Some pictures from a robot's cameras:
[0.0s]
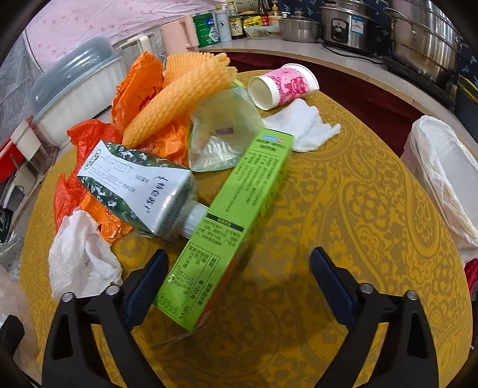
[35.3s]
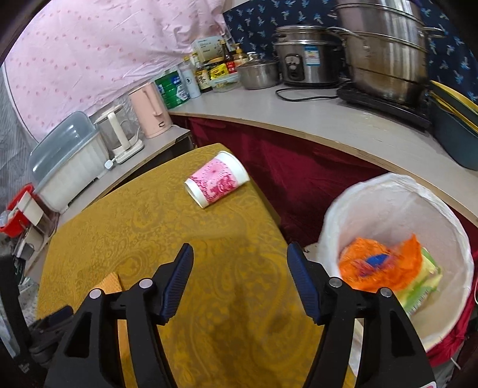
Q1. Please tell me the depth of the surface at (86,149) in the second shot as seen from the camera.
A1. 509 mm from the camera.

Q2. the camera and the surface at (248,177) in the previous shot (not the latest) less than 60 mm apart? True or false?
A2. false

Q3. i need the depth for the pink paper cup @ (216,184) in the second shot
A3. Close to 274 mm.

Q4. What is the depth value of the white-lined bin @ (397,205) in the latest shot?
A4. Approximately 229 mm.

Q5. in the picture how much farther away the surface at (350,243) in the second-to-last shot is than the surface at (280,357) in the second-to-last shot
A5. Looks like 35 mm.

